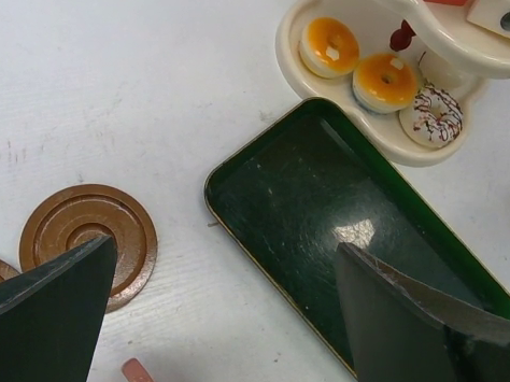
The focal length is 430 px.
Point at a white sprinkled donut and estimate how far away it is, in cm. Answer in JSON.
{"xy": [431, 121], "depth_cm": 44.7}
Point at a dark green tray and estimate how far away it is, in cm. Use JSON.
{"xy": [308, 187], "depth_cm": 42.3}
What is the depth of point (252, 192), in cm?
40.6
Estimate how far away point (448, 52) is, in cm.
33.5
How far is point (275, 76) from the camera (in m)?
0.456
